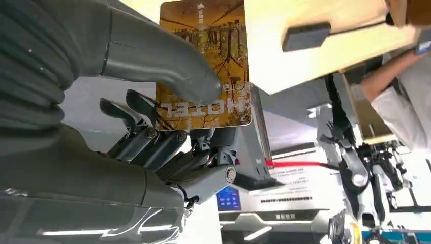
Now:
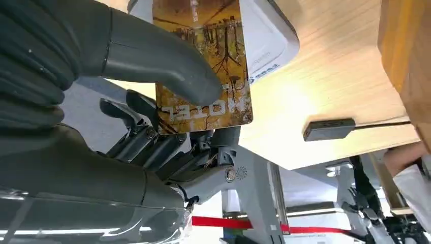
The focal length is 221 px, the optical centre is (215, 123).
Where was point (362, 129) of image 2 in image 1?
[337, 35]
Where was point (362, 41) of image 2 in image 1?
out of view
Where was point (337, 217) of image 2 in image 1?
[316, 155]
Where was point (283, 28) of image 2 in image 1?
out of view
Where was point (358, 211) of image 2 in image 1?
[334, 143]
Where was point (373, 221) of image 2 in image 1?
[347, 149]
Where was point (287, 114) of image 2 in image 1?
[265, 18]
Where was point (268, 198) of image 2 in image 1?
[253, 136]
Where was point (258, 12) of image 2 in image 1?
out of view
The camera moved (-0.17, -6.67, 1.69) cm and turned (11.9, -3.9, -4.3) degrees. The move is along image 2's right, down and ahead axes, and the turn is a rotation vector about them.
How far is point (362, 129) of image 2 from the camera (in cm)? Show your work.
Match in image 1: (337, 35)
Lens distortion: small
With the camera's turn undone = (337, 35) rotated by (-11.9, 3.9, 4.3) degrees = (355, 92)
Disparity in y = 92 - 129 = -37 px
Pixels from centre = 92 - 123 = -31 px
Depth = (focal length * move down - pixels from centre * move ahead) / disparity = (221 * (-6.67) - (-31) * 1.69) / (-37) = (-1474.07 - (-52.39)) / (-37) = -1421.68 / (-37) = 38.4 cm
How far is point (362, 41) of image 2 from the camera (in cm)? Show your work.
Match in image 1: out of view, so can't triangulate
Depth ~ 21.0 cm
